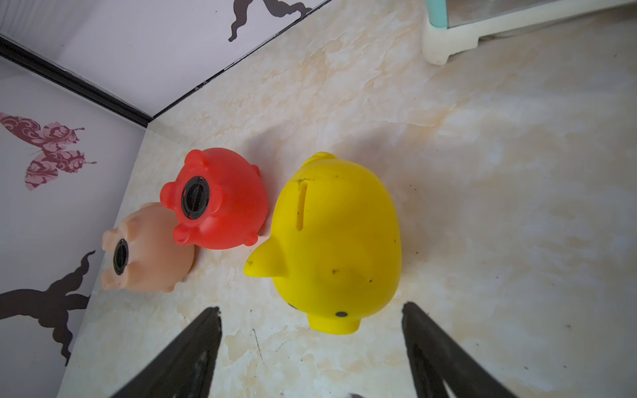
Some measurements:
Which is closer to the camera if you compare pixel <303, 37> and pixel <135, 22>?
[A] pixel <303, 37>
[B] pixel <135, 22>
A

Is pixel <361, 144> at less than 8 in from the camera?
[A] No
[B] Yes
A

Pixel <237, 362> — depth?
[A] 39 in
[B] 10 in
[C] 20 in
B

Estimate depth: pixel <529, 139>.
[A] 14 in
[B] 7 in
B

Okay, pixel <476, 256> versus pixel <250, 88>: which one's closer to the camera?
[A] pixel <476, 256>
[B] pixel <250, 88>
A

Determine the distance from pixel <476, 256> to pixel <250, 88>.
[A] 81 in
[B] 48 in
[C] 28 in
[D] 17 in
D

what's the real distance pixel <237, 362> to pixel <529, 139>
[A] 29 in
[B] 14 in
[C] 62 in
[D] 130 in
B

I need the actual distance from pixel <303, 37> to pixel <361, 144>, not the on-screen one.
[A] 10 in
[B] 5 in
A

